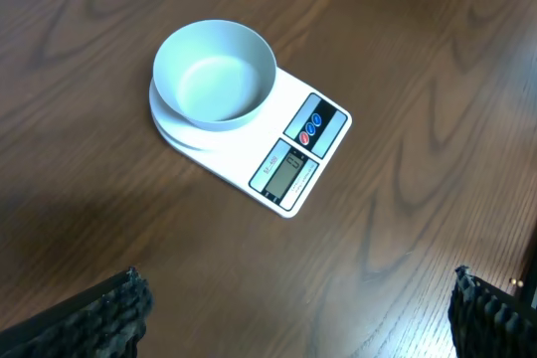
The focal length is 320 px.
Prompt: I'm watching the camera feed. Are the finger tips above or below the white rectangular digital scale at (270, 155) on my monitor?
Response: In the 2D image, the finger tips are below the white rectangular digital scale at (270, 155).

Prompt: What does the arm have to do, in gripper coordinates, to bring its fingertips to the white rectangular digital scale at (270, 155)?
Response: It's 3.6 cm to the left, 6.4 cm down and 26.8 cm forward.

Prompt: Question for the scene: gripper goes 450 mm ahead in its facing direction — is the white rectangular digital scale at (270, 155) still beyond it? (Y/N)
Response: N

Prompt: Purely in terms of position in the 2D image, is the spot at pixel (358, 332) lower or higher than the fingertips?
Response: In the 2D image, the spot at pixel (358, 332) appears lower than the fingertips.

